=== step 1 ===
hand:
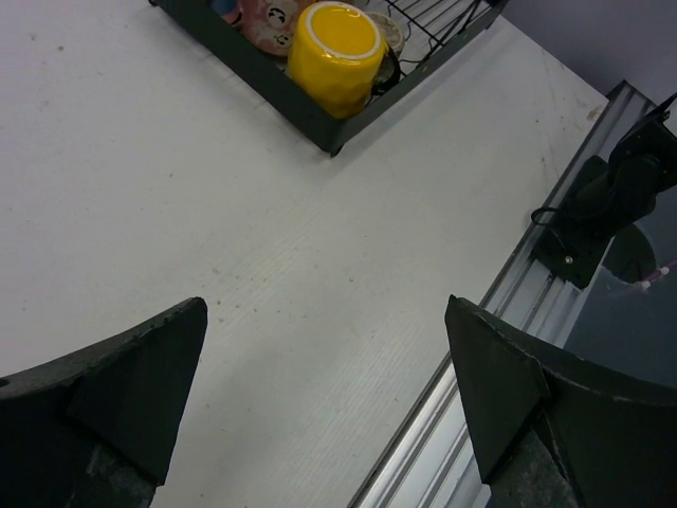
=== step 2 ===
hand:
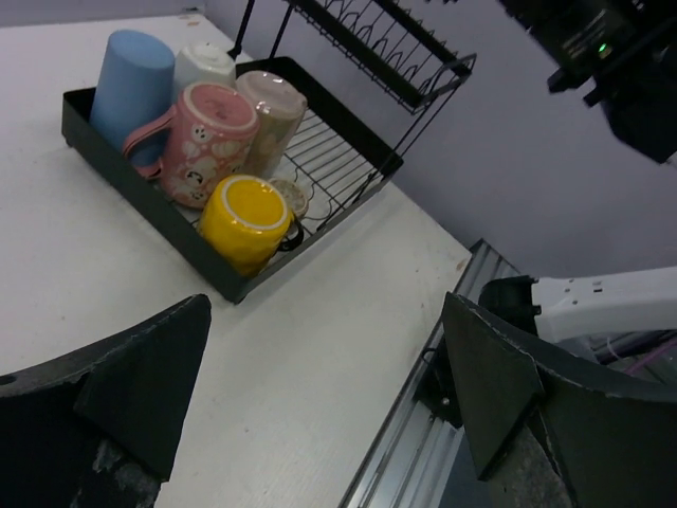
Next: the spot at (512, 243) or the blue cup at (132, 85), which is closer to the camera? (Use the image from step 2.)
The blue cup at (132, 85)
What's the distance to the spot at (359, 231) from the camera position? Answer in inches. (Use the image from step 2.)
25.6 in
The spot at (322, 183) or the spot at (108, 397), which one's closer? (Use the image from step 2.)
The spot at (108, 397)
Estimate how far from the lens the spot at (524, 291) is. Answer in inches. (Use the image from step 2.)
19.1 in
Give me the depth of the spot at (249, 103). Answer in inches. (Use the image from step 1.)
17.5 in
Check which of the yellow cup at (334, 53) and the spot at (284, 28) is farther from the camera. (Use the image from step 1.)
The spot at (284, 28)
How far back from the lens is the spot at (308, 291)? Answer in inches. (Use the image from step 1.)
15.0 in
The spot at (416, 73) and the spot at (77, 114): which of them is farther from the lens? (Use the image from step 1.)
The spot at (416, 73)
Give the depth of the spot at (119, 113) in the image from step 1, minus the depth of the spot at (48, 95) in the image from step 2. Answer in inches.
-4.3 in
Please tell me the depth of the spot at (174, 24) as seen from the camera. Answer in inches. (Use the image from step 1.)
18.2 in
